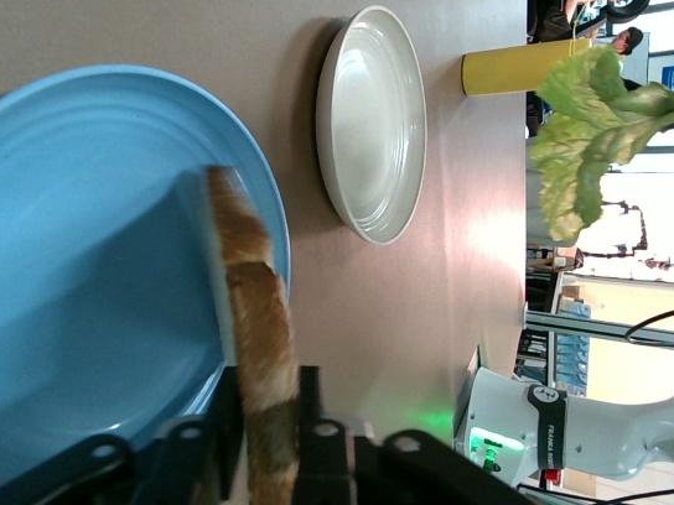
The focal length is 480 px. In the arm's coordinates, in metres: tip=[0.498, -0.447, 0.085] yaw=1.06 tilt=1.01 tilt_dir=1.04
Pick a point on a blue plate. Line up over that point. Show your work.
Blue plate: pixel (61, 322)
Going straight down, the gripper lands at: (107, 345)
Error right in the image ~ -0.021 m
Error up in the image ~ 0.017 m
Image right, in the arm's axes = (cos(yaw), sin(yaw)) = (cos(1.06), sin(1.06)) = (0.489, 0.872)
Image up, in the arm's axes = (-sin(yaw), cos(yaw)) = (-0.872, 0.489)
Move = error right * image right + error up * image up = -0.021 * (0.489, 0.872) + 0.017 * (-0.872, 0.489) = (-0.025, -0.010) m
Goal = tip + move = (0.498, -0.447) + (-0.025, -0.010) = (0.473, -0.457) m
Distance to move = sqrt((-0.025)**2 + (-0.010)**2) = 0.027 m
Lined up to begin with (within 0.02 m)? 0.027 >= 0.02, so no
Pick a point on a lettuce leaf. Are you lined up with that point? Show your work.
Lettuce leaf: pixel (601, 124)
Going straight down, the gripper lands at: (107, 345)
Error right in the image ~ 0.234 m
Error up in the image ~ 0.100 m
Image right, in the arm's axes = (cos(yaw), sin(yaw)) = (cos(1.06), sin(1.06)) = (0.489, 0.872)
Image up, in the arm's axes = (-sin(yaw), cos(yaw)) = (-0.872, 0.489)
Move = error right * image right + error up * image up = 0.234 * (0.489, 0.872) + 0.100 * (-0.872, 0.489) = (0.027, 0.253) m
Goal = tip + move = (0.498, -0.447) + (0.027, 0.253) = (0.525, -0.194) m
Distance to move = sqrt(0.027**2 + 0.253**2) = 0.254 m
Lined up (within 0.02 m)? 0.254 >= 0.02, so no
